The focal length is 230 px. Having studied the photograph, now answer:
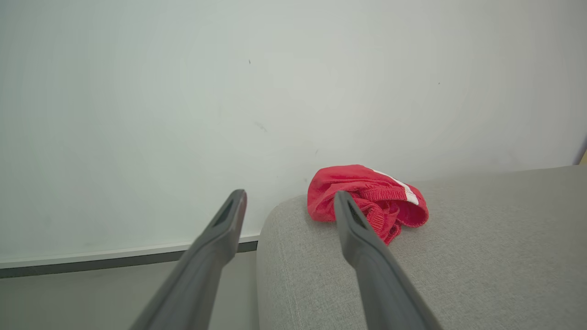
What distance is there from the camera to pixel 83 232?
0.65 m

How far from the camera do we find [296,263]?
0.32 m

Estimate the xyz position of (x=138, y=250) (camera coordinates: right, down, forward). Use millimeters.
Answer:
(-490, 213, 700)

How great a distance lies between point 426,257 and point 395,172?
0.53 meters

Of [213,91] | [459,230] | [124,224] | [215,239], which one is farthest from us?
[124,224]

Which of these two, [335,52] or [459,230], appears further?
[335,52]

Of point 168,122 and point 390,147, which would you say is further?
point 390,147

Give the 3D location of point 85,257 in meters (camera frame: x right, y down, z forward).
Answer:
(-0.644, 0.232, 0.673)

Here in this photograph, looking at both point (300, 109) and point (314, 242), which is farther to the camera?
point (300, 109)

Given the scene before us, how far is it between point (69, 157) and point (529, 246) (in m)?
0.93

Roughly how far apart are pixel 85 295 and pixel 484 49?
52.96 inches

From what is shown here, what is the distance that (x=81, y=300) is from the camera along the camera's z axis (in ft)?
1.97

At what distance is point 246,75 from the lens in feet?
1.81

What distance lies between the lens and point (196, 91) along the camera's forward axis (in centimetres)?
54.6

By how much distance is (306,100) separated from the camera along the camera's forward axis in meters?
0.60

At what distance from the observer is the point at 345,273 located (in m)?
0.28

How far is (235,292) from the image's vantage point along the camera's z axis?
64.6cm

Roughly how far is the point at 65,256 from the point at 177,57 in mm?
691

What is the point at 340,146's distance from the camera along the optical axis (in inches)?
27.00

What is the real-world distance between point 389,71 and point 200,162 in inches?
22.66

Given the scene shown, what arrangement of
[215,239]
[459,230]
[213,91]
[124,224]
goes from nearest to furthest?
[215,239], [459,230], [213,91], [124,224]

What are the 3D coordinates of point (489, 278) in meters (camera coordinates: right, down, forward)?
(0.221, 0.108, 0.243)

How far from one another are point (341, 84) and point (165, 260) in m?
0.77
